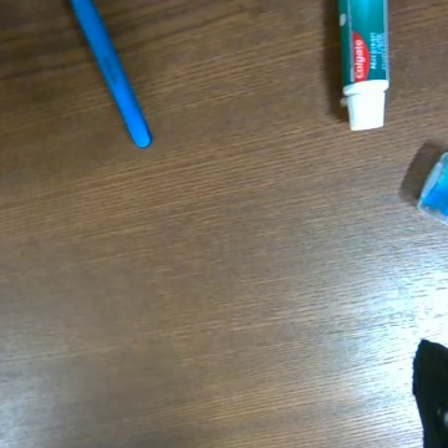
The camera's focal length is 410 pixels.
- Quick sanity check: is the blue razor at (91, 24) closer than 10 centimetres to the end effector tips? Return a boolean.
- false
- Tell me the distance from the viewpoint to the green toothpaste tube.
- 20.5 centimetres
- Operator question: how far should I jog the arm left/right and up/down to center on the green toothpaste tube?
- right: 9.3 centimetres and up: 5.0 centimetres
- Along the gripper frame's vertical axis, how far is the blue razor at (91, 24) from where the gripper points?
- up: 7.9 centimetres
